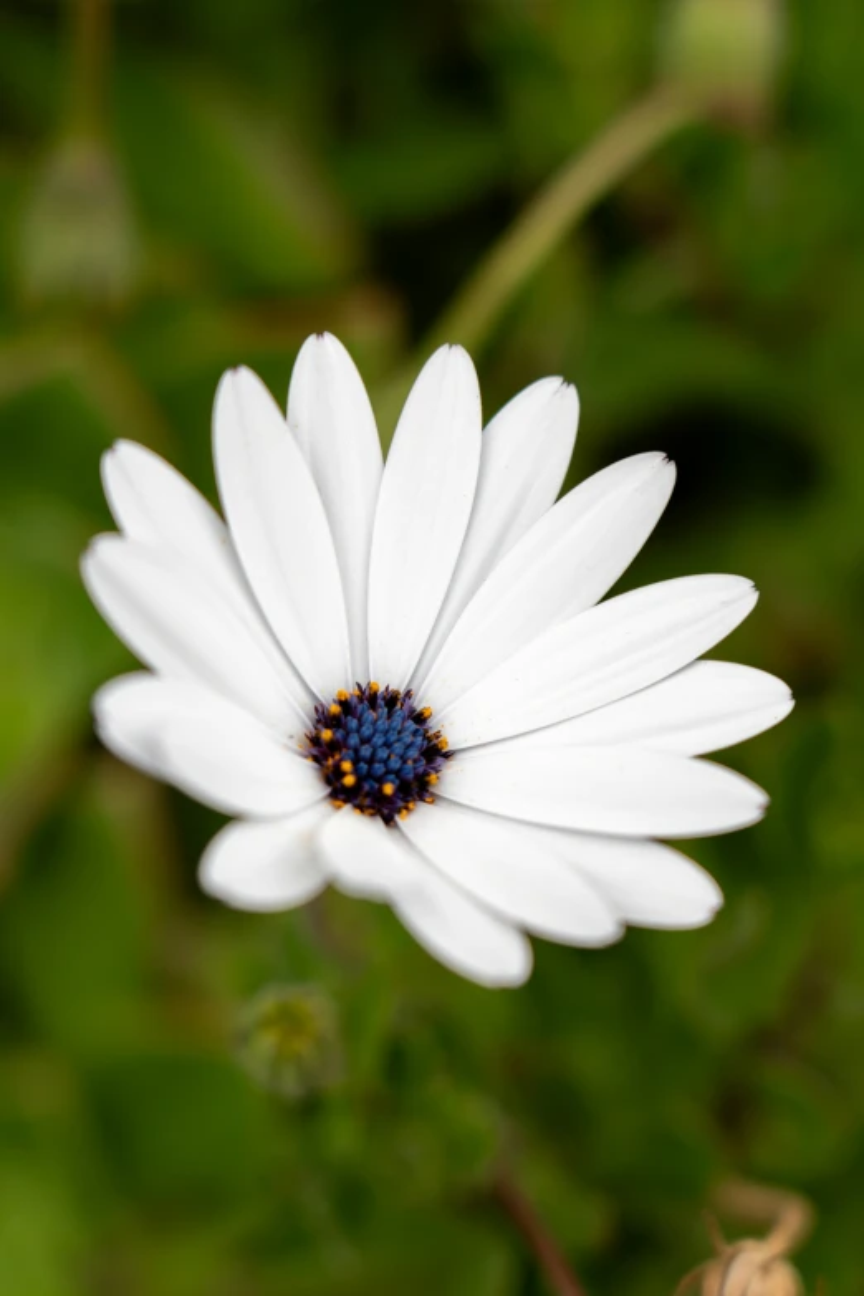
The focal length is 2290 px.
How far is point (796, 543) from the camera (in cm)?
31.0
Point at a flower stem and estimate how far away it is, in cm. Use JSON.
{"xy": [543, 229], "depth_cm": 25.7}
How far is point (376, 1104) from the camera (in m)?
0.23
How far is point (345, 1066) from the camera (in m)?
0.21
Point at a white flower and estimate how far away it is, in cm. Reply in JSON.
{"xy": [451, 652], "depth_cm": 19.3}
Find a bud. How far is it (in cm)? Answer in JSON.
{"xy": [78, 230], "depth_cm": 26.6}
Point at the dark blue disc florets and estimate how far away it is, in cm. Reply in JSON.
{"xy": [376, 750], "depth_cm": 19.1}
